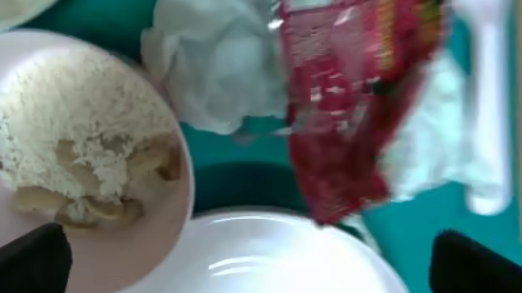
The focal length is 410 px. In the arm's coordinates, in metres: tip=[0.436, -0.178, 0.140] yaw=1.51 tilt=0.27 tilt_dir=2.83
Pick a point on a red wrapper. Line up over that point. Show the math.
Red wrapper: pixel (370, 38)
Spot straight below the gripper: (233, 124)
Error right in the picture ≈ 0.054 m
Error up in the picture ≈ 0.045 m
Picture right, in the arm's axes = (cos(yaw), sin(yaw)) = (cos(1.51), sin(1.51)) = (0.061, 0.998)
Picture up, in the arm's axes = (-sin(yaw), cos(yaw)) = (-0.998, 0.061)
Move = error right × picture right + error up × picture up = 0.054 × (0.061, 0.998) + 0.045 × (-0.998, 0.061) = (-0.042, 0.057) m
New position = tip + move = (0.436, -0.178) + (-0.042, 0.057) = (0.394, -0.121) m
Length of the move = √((-0.042)² + 0.057²) = 0.071 m
Lined up to begin with (within 0.02 m)? 0.071 ≥ 0.02, so no
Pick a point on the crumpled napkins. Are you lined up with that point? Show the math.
Crumpled napkins: pixel (219, 44)
Spot straight below the gripper: (233, 124)
Error right in the picture ≈ -0.007 m
Error up in the picture ≈ 0.042 m
Picture right, in the arm's axes = (cos(yaw), sin(yaw)) = (cos(1.51), sin(1.51)) = (0.061, 0.998)
Picture up, in the arm's axes = (-sin(yaw), cos(yaw)) = (-0.998, 0.061)
Move = error right × picture right + error up × picture up = -0.007 × (0.061, 0.998) + 0.042 × (-0.998, 0.061) = (-0.042, -0.004) m
New position = tip + move = (0.436, -0.178) + (-0.042, -0.004) = (0.394, -0.182) m
Length of the move = √((-0.042)² + (-0.004)²) = 0.042 m
Lined up (within 0.02 m)? 0.042 ≥ 0.02, so no
